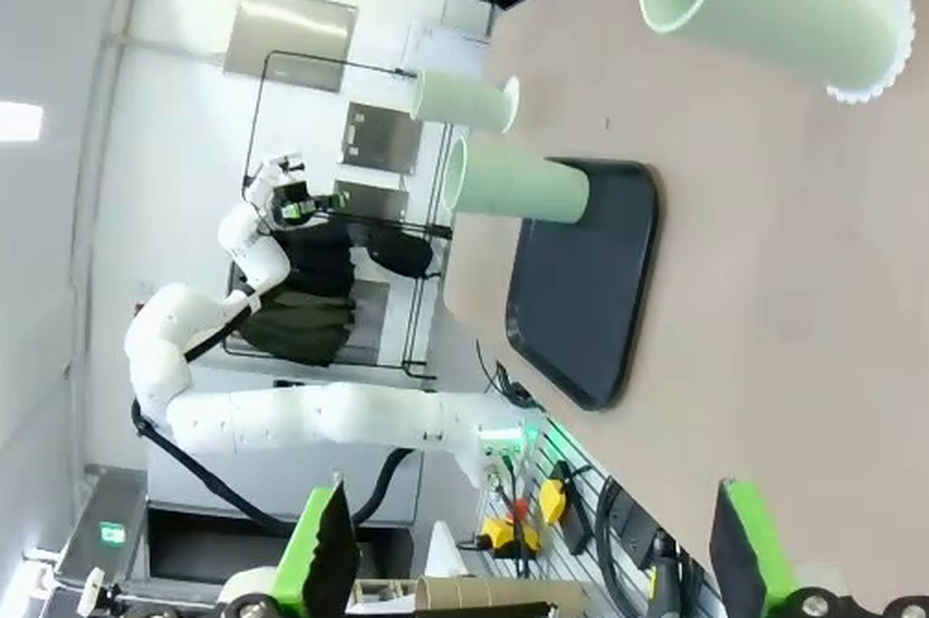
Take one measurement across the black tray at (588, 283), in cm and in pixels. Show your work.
Physical span ≈ 26.7 cm
Opposite edges: (558, 387), (603, 161)
Span in the image = sqrt((603 - 558)^2 + (387 - 161)^2) = 230 px
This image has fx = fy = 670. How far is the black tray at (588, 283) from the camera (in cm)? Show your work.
Distance = focal length * physical span / span in the image = 670 * 26.7 / 230 = 77.8 cm
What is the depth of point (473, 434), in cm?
118.0
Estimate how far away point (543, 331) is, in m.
0.857
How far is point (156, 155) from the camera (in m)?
4.019
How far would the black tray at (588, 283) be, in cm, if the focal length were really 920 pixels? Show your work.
Distance = focal length * physical span / span in the image = 920 * 26.7 / 230 = 106.8 cm
